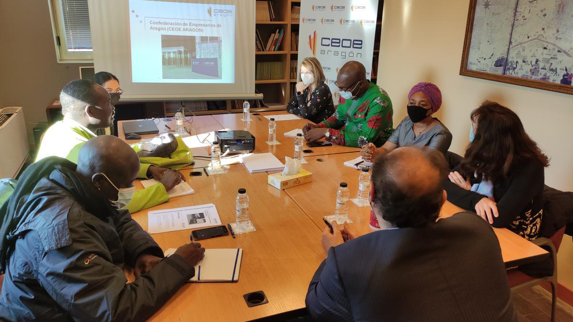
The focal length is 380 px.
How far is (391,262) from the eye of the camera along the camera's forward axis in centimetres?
102

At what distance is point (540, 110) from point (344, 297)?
8.27 feet

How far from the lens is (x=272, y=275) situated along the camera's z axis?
147cm

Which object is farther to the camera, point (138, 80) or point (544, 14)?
point (138, 80)

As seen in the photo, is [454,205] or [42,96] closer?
[454,205]

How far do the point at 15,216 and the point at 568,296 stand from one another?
3.26 m

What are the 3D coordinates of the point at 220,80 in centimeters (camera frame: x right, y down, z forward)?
(-92, -111, 521)

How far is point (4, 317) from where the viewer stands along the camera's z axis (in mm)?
1179

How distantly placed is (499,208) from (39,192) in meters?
1.96

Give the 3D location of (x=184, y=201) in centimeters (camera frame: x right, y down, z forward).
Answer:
(-57, 23, 209)

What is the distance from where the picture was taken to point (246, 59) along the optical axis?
5289 millimetres

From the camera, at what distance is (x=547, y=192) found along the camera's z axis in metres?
2.07

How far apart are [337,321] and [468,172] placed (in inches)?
51.3

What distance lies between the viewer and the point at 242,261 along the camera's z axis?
61.0 inches

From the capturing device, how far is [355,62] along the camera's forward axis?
3287 millimetres

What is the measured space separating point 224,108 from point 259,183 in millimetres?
3578

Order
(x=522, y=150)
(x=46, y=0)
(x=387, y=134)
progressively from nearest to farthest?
(x=522, y=150) → (x=387, y=134) → (x=46, y=0)

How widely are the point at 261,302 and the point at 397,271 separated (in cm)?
53

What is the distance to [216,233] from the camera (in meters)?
1.74

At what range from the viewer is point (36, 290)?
115cm

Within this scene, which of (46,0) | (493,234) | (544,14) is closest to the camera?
(493,234)

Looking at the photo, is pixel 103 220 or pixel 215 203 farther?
pixel 215 203

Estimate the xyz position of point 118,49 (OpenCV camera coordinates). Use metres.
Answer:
(-2.08, -1.37, 4.65)
